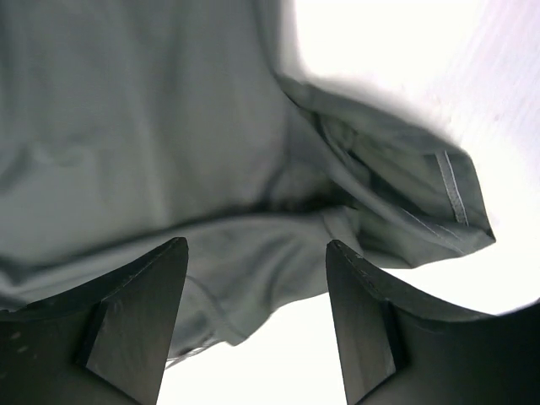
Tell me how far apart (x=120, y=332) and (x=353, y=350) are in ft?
0.219

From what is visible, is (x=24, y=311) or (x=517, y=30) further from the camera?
(x=517, y=30)

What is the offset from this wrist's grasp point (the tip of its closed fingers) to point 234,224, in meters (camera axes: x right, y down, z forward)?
(-0.018, -0.005, 0.088)

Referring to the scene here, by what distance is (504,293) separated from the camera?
0.738 ft

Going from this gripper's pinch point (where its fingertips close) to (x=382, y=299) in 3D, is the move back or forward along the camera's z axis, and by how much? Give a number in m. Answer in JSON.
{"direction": "back", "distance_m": 0.070}

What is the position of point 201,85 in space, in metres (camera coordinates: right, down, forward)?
(-0.038, -0.072, 0.193)

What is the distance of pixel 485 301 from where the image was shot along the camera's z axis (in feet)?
0.757

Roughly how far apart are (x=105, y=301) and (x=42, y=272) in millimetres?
275

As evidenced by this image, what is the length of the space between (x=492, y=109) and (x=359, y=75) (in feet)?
0.246

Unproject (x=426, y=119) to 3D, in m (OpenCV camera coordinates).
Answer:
(0.091, -0.050, 0.187)

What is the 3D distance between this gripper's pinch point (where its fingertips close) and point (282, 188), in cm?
7.8

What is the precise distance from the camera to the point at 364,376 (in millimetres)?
88

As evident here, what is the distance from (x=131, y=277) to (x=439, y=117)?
179 millimetres

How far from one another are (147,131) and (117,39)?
0.056 meters

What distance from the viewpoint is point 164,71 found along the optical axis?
0.192 meters

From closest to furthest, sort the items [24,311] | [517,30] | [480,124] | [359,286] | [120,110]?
[24,311]
[359,286]
[517,30]
[480,124]
[120,110]

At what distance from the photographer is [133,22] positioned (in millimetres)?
183

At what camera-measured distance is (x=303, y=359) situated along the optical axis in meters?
0.285

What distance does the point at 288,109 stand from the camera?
0.647 ft

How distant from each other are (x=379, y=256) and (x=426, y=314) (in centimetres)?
16.9

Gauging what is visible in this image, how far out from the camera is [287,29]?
179mm

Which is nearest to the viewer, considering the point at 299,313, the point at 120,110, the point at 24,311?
the point at 24,311

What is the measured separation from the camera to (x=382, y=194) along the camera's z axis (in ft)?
0.695

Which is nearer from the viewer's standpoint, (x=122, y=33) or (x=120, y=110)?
(x=122, y=33)

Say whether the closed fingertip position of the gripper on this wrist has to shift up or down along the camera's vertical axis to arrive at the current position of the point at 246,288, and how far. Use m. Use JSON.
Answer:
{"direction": "down", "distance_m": 0.047}

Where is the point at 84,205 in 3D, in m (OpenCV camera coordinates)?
(-0.141, -0.002, 0.254)

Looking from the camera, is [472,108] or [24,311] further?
[472,108]
